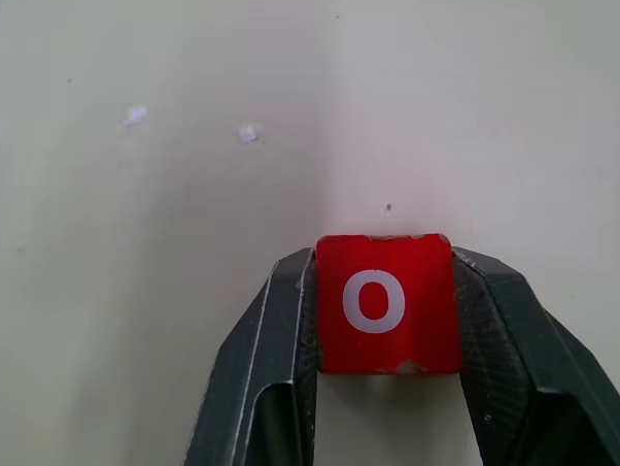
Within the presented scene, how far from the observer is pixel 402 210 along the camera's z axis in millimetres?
111

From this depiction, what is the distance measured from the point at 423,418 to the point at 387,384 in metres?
0.011

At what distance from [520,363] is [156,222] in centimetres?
9.8

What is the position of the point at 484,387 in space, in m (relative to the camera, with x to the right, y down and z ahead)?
(0.031, 0.028, 0.073)

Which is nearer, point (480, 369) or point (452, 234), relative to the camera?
point (480, 369)

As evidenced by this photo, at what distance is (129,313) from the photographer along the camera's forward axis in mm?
107

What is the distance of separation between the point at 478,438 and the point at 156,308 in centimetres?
8.2

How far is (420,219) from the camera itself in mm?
109

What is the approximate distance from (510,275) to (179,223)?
0.285ft

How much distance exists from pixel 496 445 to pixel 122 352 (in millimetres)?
87

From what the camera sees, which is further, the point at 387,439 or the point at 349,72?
the point at 349,72

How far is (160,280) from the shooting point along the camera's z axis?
0.365ft

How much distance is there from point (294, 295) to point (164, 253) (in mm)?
55

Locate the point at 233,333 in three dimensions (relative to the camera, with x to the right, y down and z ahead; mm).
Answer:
(-13, 17, 69)

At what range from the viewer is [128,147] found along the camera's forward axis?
0.126 meters

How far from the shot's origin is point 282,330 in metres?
0.068

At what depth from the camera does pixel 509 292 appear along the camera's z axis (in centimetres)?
7.2

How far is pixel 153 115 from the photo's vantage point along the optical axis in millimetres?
129

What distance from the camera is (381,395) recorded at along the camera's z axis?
0.096 meters

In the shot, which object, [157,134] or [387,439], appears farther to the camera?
[157,134]

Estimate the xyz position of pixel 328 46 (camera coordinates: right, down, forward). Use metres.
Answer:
(0.006, -0.059, 0.129)
